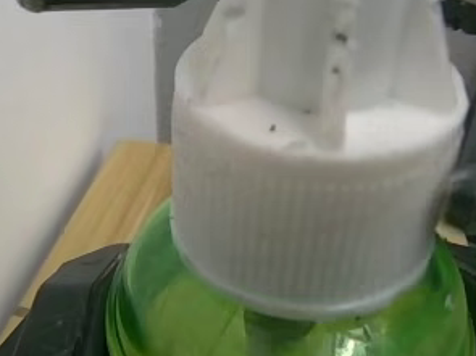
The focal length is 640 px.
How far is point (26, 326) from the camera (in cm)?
7.0
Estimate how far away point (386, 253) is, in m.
0.06
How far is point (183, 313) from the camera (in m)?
0.06
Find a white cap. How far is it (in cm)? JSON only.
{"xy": [271, 78], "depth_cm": 5.4}
